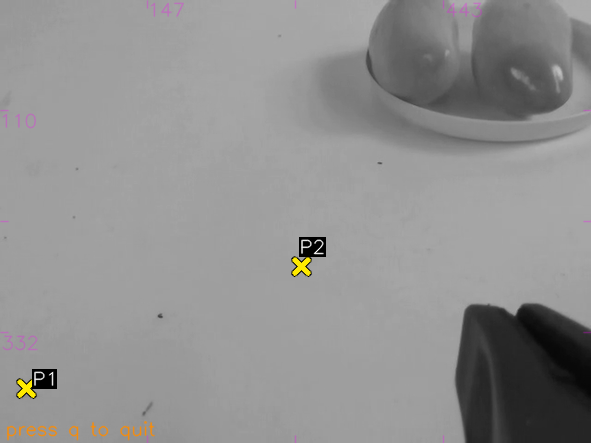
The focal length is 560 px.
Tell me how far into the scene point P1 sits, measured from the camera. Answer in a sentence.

The distance from the camera to point P1 is 257 millimetres.

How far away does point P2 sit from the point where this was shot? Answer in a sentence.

The camera's distance to point P2 comes out to 301 millimetres.

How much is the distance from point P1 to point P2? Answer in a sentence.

The 3D distance between point P1 and point P2 comes to 143 millimetres.

